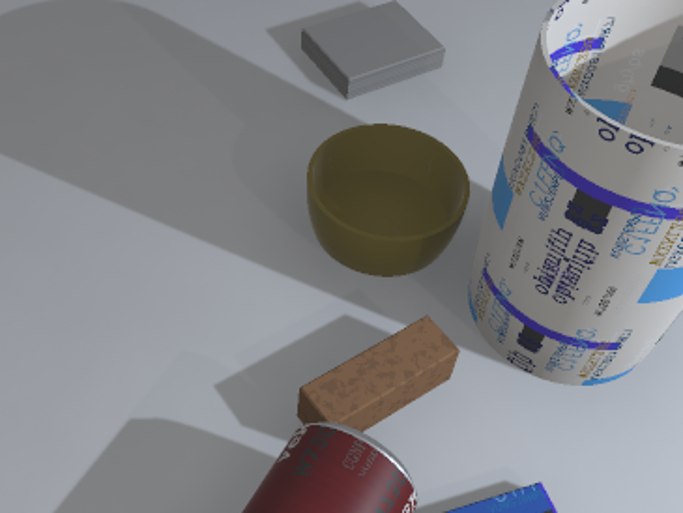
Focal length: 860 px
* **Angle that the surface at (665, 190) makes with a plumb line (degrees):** 0
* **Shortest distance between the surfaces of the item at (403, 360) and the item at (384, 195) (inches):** 1.4
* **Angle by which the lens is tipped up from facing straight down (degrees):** 40
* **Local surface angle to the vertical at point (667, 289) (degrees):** 1
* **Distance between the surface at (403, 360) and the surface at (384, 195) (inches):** 4.6
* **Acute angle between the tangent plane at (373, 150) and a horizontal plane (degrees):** 83
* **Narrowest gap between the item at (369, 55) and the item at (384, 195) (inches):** 2.2
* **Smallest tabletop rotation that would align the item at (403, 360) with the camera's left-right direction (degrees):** 36
